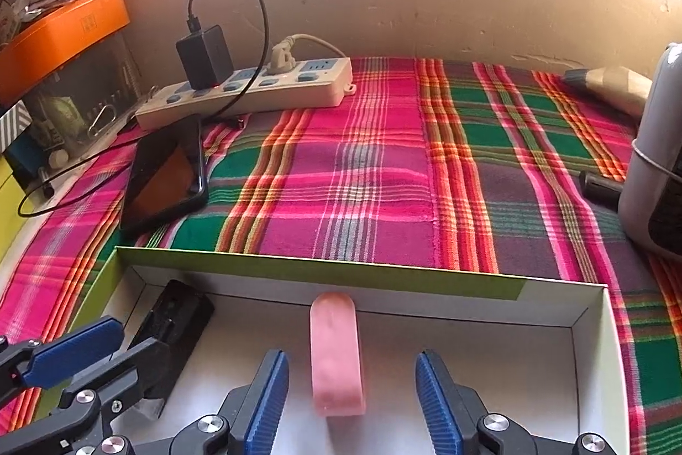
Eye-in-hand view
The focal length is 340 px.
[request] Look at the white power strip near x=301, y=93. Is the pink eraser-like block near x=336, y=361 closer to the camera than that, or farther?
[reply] closer
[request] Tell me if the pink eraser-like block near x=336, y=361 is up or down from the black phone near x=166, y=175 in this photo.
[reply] down
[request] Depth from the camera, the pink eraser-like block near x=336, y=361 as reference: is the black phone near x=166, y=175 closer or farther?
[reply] farther
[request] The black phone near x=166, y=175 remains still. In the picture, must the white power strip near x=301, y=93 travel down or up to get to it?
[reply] down
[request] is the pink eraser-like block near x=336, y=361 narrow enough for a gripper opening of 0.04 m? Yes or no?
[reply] yes
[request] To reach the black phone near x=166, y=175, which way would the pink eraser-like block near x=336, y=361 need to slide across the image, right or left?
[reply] left
